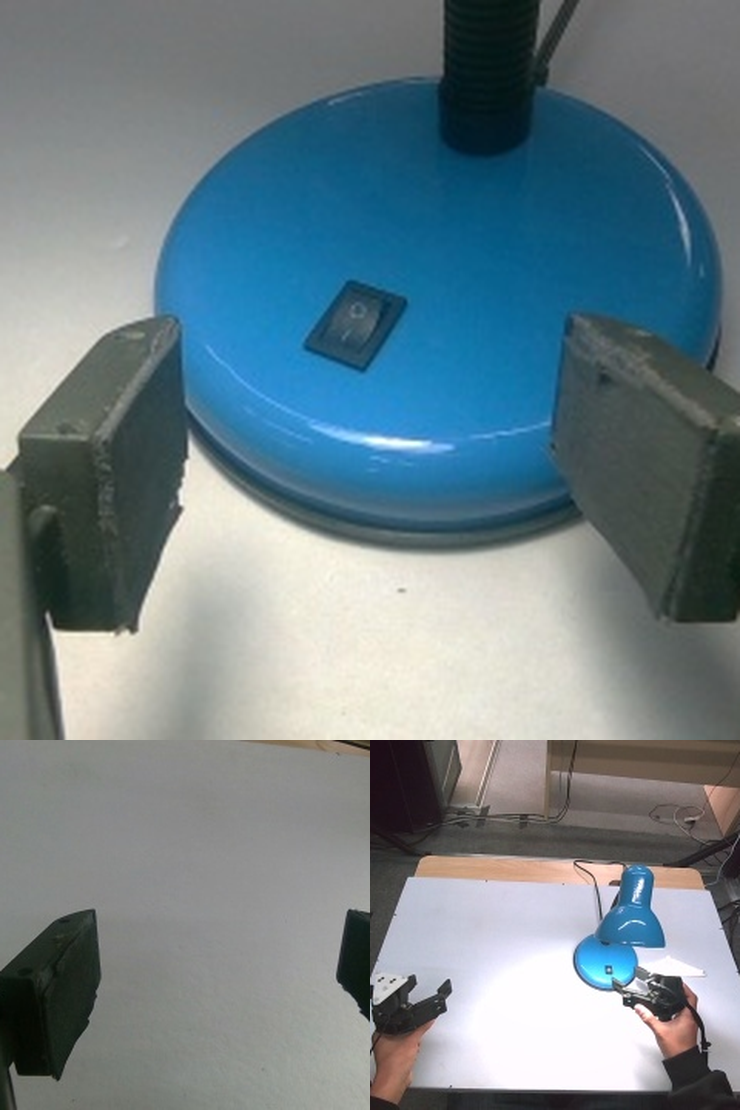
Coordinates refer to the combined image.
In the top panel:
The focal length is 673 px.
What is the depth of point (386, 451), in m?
0.133
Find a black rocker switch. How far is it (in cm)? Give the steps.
Location: (356, 325)
Edges: (327, 309), (384, 338)
Size in pixels = √((384 − 327)² + (338 − 309)²) = 64 px
Physical size ≈ 1.5 cm
Distance = focal length × physical size / size in pixels = 673 × 1.5 / 64 = 15.8 cm
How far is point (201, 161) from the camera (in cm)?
22.9
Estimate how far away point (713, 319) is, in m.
0.144
